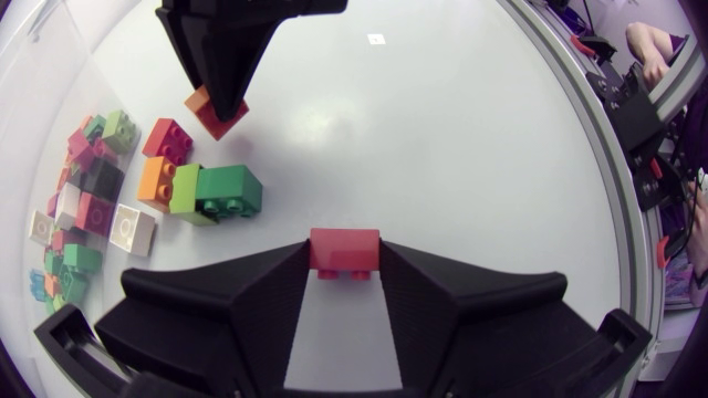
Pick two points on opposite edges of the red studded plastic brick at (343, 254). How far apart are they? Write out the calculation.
True span: about 1.8 cm
Opposite edges: (343, 271), (344, 229)
Span in the image = sqrt((344 - 343)^2 + (271 - 229)^2) = 42 px
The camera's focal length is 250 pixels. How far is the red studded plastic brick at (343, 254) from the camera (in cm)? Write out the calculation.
Depth = focal length * true span / span in the image = 250 * 1.8 / 42 = 10.7 cm
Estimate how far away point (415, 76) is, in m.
0.195
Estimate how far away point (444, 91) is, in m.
0.188
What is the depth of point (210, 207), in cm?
12.7
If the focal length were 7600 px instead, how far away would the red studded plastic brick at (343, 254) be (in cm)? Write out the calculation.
Depth = focal length * true span / span in the image = 7600 * 1.8 / 42 = 325.7 cm
